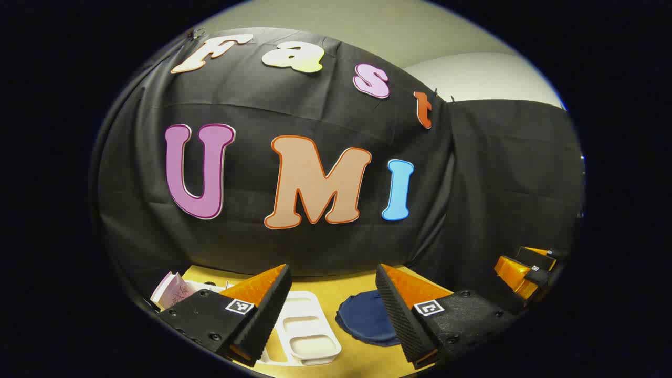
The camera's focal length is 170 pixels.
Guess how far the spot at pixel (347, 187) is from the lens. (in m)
~0.551 metres
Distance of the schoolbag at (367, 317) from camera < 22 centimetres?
no
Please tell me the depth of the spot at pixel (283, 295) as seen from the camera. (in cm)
~10.3 centimetres
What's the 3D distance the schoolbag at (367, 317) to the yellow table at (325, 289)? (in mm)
~249 millimetres
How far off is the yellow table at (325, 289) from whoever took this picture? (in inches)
~23.0 inches
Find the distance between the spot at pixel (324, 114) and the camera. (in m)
~0.457 metres
